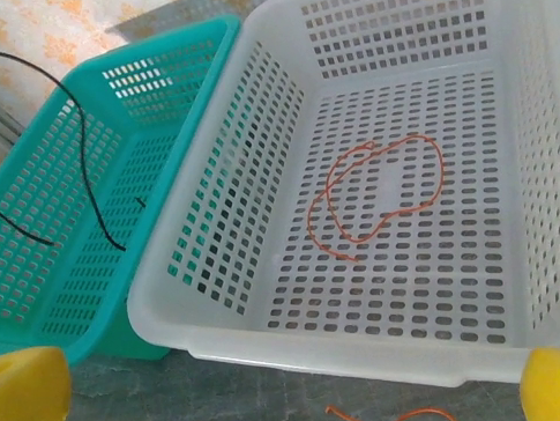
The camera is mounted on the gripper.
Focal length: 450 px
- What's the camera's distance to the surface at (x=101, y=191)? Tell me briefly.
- Estimated at 55.1 centimeters.
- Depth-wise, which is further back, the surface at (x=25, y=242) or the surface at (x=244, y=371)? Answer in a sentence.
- The surface at (x=25, y=242) is further.
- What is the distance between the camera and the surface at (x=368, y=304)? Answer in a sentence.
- The surface at (x=368, y=304) sits about 32.7 centimeters away.
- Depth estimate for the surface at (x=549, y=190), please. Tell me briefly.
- Roughly 24.9 centimeters from the viewpoint.
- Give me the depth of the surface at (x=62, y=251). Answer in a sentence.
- The surface at (x=62, y=251) sits about 50.7 centimeters away.
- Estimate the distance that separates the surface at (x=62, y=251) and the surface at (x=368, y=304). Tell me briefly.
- About 35.4 centimeters.
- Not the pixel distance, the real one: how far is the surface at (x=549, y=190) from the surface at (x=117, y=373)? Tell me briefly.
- Roughly 36.2 centimeters in a straight line.
